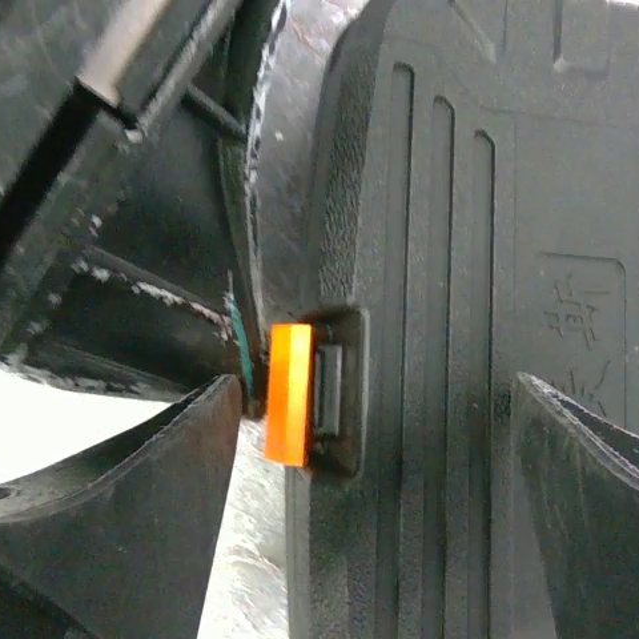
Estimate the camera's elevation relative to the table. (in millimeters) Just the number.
207

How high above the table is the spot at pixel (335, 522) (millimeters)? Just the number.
65

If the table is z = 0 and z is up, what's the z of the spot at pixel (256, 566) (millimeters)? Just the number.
0

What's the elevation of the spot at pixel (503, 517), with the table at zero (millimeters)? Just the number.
64

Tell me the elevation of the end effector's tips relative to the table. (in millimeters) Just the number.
61

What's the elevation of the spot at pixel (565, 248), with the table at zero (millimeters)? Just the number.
64

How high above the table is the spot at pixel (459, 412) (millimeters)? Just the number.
64

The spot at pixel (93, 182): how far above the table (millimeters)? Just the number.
105

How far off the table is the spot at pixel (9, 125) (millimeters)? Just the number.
119

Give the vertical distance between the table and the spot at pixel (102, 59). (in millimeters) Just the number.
116

